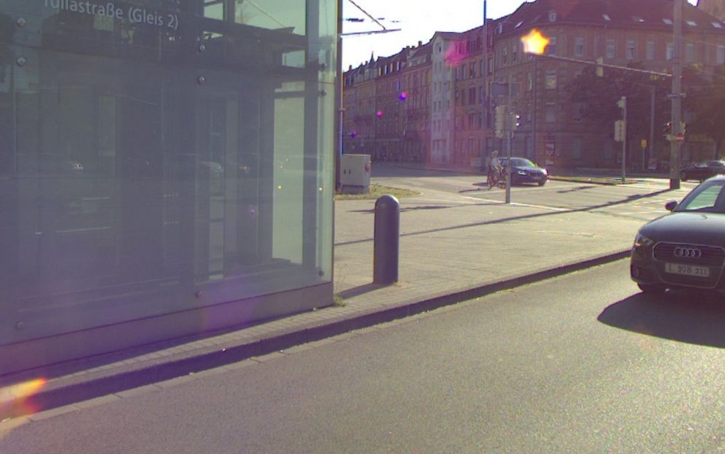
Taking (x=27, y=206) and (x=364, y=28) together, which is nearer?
(x=27, y=206)

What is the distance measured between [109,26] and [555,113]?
80079 millimetres

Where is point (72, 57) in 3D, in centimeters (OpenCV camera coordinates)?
(-200, -112, 474)

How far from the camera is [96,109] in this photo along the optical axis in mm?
4924

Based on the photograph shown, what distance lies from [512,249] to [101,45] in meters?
7.96

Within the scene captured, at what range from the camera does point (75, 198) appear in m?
4.84

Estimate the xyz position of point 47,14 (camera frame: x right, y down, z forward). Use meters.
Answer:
(-2.10, -1.36, 4.55)

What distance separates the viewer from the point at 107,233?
5057 mm

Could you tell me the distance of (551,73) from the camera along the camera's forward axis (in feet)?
265

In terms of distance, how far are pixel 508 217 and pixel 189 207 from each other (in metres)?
13.9

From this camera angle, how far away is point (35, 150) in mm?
4616

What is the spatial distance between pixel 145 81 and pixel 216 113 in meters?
0.73

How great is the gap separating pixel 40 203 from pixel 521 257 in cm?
745

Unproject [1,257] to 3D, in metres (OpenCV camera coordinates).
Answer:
(-2.30, 0.19, 4.43)

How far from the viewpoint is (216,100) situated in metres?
5.76

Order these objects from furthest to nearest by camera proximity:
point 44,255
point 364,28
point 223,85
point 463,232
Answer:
point 463,232
point 364,28
point 223,85
point 44,255

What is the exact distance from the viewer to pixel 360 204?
20457 mm

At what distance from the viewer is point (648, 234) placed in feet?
28.4

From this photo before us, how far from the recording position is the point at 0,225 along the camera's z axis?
443 centimetres

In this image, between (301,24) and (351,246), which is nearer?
(301,24)

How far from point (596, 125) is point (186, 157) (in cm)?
8121

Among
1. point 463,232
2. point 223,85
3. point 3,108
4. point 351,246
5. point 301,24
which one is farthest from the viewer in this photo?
point 463,232

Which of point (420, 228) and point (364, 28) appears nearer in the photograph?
point (364, 28)
